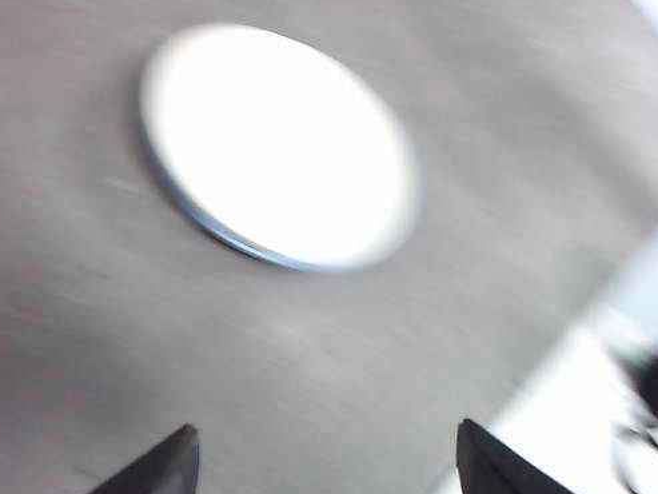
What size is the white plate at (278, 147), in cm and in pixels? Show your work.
True size: about 23.7 cm
Opposite edges: (142, 82), (413, 218)
Size in the image = sqrt((413 - 142)^2 + (218 - 82)^2) = 303 px
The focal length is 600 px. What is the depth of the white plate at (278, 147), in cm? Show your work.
Distance from the camera = focal length * true size / size in the image = 600 * 23.7 / 303 = 46.9 cm
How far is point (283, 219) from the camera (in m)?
0.45
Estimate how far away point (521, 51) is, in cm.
68.0
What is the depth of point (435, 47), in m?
0.62
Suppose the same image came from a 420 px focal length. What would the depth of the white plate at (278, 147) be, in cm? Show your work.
Distance from the camera = focal length * true size / size in the image = 420 * 23.7 / 303 = 32.9 cm
